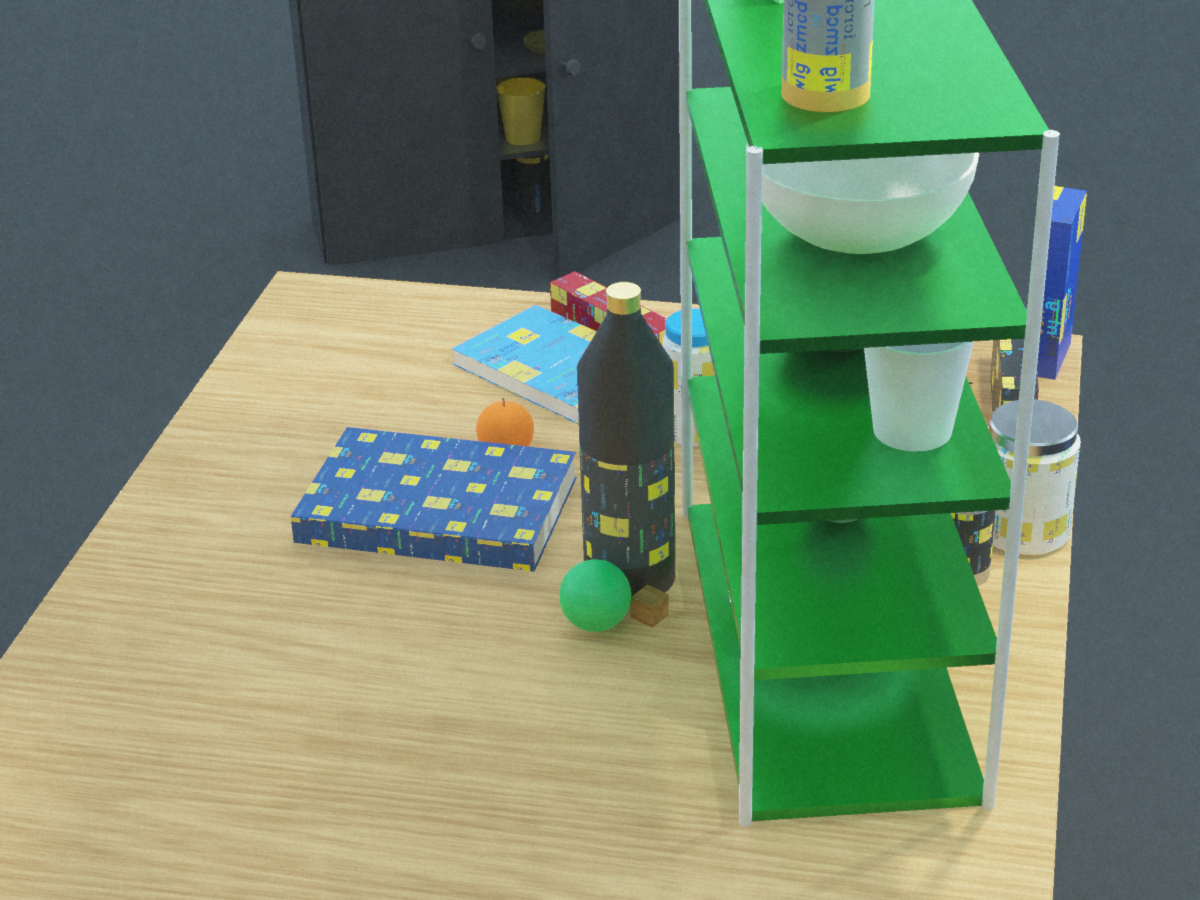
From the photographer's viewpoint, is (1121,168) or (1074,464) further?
(1121,168)

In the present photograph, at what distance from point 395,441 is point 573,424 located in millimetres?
200

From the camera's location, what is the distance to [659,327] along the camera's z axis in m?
2.406

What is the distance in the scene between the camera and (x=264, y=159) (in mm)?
4398

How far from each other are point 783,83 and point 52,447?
222.2cm

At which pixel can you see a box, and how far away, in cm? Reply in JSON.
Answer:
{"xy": [1060, 279], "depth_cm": 230.6}

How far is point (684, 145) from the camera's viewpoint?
194.8cm

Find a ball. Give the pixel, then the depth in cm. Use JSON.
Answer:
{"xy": [595, 595], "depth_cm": 196.9}

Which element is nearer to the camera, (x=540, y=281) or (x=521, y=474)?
(x=521, y=474)

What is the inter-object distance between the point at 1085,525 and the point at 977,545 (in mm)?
1260

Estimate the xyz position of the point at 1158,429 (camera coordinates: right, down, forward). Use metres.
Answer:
(0.889, -0.033, 3.452)

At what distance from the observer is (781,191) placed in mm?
1601

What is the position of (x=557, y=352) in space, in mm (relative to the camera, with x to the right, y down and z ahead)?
(-47, -108, 2408)

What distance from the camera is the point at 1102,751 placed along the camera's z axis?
9.192 feet

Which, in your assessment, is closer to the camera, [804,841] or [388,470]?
[804,841]

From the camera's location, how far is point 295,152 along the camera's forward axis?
4.423m

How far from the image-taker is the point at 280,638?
79.32 inches

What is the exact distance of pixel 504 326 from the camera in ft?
8.074

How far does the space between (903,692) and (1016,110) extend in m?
0.602
